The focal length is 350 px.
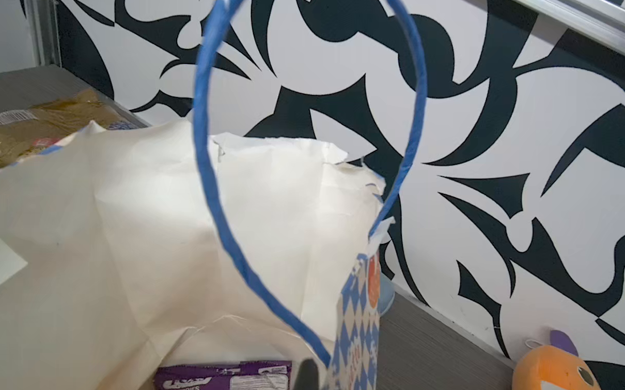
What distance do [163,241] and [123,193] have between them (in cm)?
3.8

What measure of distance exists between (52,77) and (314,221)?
720 mm

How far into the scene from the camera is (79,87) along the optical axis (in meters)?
0.698

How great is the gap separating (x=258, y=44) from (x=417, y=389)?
50.9 centimetres

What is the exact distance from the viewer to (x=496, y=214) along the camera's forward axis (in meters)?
0.472

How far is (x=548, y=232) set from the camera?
17.68 inches

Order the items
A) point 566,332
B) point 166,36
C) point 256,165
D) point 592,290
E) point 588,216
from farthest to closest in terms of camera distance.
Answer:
point 166,36, point 566,332, point 592,290, point 588,216, point 256,165

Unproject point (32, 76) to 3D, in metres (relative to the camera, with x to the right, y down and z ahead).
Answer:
(-0.508, -0.200, 0.679)

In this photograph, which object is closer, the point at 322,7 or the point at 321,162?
the point at 321,162

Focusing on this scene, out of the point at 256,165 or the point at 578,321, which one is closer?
the point at 256,165

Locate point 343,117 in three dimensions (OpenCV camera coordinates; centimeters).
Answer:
(4.8, -10.7, 52.6)

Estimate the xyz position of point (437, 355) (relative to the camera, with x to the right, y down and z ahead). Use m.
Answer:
(0.178, 0.213, 0.471)

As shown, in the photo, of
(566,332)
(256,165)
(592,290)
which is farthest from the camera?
(566,332)

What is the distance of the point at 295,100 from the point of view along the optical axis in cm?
55.4

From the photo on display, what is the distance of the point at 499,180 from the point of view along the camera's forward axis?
0.454 metres

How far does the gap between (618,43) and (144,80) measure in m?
0.715

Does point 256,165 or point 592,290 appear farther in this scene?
point 592,290

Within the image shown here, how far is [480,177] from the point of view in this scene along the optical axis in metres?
0.464

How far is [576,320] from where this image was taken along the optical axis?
1.552 feet

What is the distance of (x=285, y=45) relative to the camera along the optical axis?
1.726 ft

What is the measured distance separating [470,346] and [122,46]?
0.775 metres

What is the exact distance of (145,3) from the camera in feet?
2.024

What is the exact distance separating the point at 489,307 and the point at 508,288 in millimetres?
46
